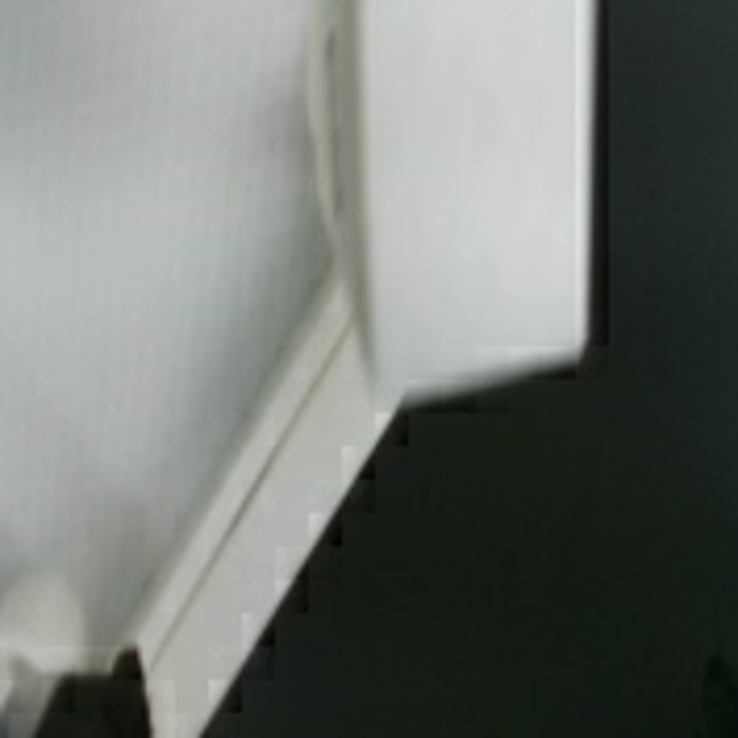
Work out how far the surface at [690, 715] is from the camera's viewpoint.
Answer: Roughly 27.1 centimetres.
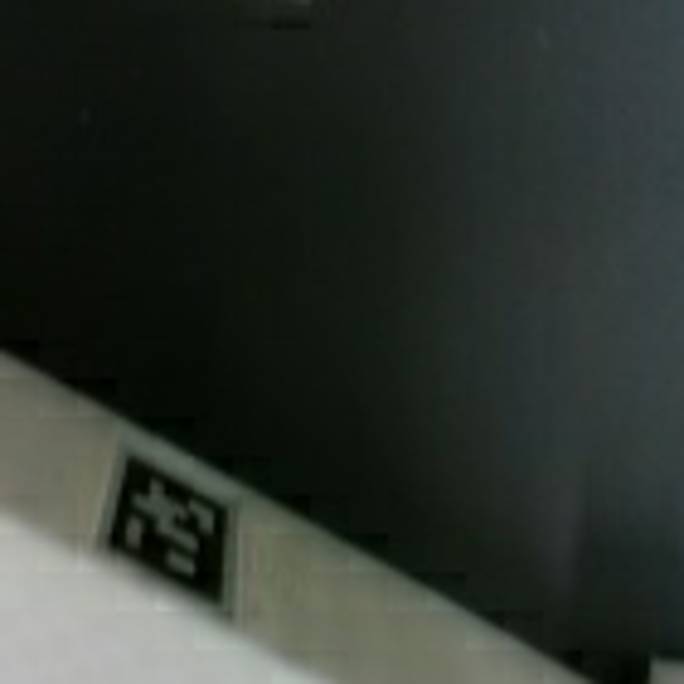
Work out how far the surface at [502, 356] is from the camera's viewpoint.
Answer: Roughly 15.4 centimetres.
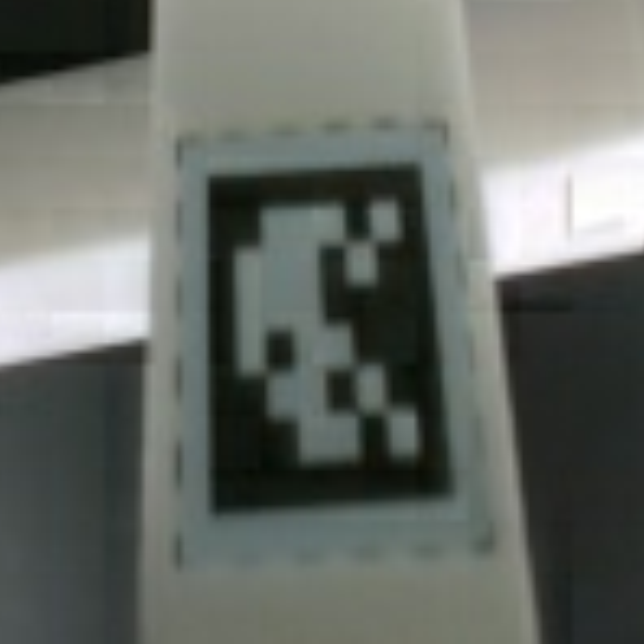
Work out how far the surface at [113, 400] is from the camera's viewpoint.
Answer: Roughly 29.1 centimetres.
